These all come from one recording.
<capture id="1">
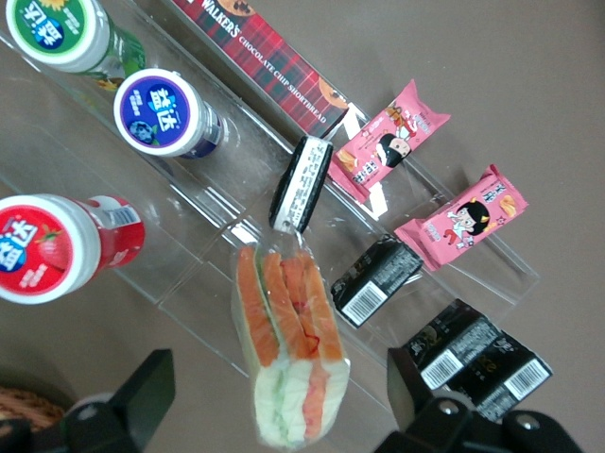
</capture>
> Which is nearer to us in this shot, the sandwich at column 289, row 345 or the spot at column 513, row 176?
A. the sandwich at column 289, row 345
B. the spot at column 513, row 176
A. the sandwich at column 289, row 345
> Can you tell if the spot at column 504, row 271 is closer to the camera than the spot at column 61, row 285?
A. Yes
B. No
B. No
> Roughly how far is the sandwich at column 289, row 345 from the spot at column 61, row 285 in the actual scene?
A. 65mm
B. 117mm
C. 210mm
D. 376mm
B. 117mm
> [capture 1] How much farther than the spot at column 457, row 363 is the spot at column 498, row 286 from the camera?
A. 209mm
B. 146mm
B. 146mm
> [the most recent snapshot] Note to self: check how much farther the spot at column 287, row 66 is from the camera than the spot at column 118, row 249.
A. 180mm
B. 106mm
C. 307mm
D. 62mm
D. 62mm
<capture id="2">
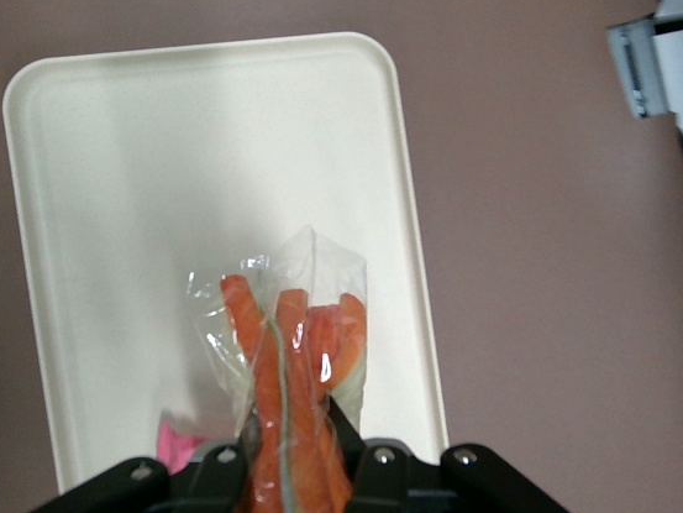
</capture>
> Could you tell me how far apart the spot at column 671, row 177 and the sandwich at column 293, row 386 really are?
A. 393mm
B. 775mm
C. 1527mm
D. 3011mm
A. 393mm
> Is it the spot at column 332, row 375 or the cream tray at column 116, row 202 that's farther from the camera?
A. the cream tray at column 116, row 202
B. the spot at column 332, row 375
A. the cream tray at column 116, row 202
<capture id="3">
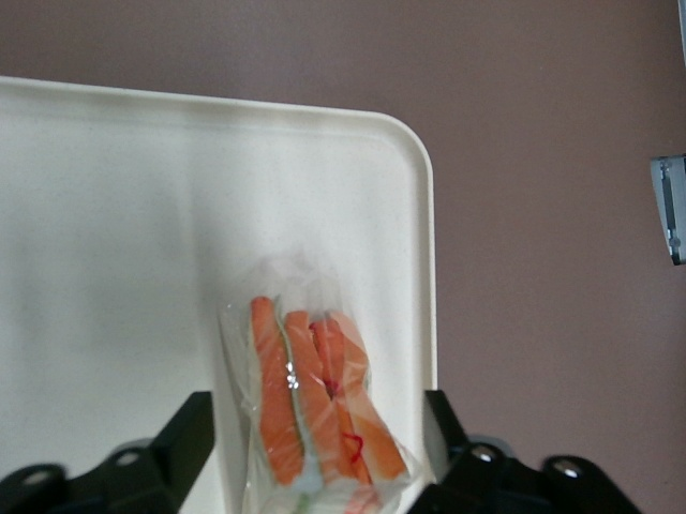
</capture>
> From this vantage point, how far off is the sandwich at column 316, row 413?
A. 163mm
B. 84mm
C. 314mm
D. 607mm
A. 163mm
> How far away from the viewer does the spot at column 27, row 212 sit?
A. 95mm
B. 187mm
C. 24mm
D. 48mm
B. 187mm
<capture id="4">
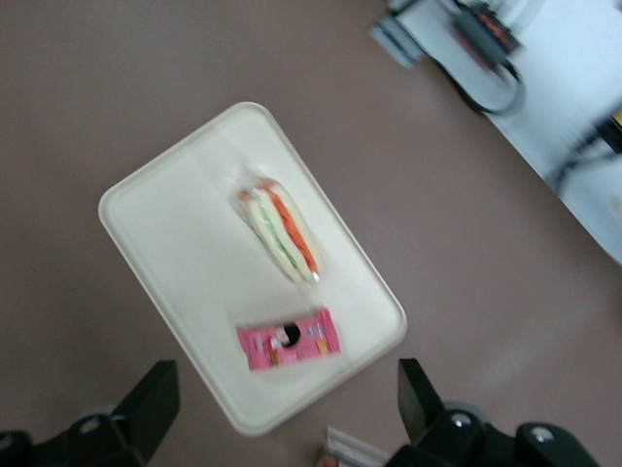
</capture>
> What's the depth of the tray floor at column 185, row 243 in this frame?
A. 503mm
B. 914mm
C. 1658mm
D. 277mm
A. 503mm
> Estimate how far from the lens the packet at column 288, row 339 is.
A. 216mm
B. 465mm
B. 465mm
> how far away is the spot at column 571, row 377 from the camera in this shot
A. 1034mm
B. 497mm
B. 497mm
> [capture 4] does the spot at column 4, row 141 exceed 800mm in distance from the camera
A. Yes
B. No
B. No
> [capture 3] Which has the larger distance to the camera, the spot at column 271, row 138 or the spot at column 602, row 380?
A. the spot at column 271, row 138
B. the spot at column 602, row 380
B. the spot at column 602, row 380
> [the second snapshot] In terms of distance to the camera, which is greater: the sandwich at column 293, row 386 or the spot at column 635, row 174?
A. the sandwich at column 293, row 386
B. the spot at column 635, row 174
B. the spot at column 635, row 174
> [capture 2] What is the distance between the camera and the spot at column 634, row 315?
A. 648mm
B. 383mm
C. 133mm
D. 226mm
B. 383mm
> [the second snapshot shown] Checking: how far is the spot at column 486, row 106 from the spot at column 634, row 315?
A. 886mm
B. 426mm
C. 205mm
C. 205mm
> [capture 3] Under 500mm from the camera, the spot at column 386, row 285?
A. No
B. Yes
B. Yes
